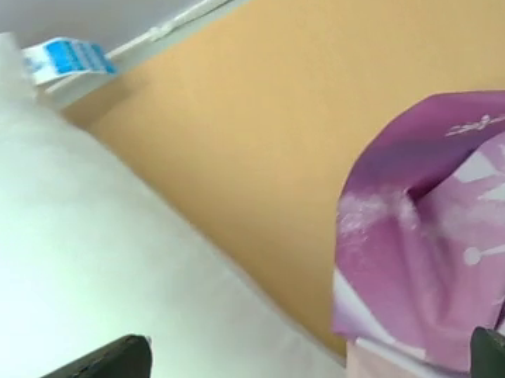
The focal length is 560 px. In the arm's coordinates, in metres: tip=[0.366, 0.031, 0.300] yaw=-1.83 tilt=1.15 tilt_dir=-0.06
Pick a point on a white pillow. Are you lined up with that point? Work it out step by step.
White pillow: at (30, 253)
Going straight down, the gripper lands at: (450, 373)
Gap right in the image ~ -0.250 m
Gap up in the image ~ 0.081 m
Image right, in the arm's axes = (cos(yaw), sin(yaw)) = (cos(-1.83), sin(-1.83)) = (-0.256, -0.967)
Image up, in the arm's axes = (-sin(yaw), cos(yaw)) = (0.967, -0.256)
Move = gap right * image right + gap up * image up = -0.250 * (-0.256, -0.967) + 0.081 * (0.967, -0.256) = (0.142, 0.221) m
Goal = tip + move = (0.366, 0.031) + (0.142, 0.221) = (0.508, 0.252) m
Distance to move = sqrt(0.142**2 + 0.221**2) = 0.263 m
Lined up (within 0.02 m)? 0.263 >= 0.02, so no
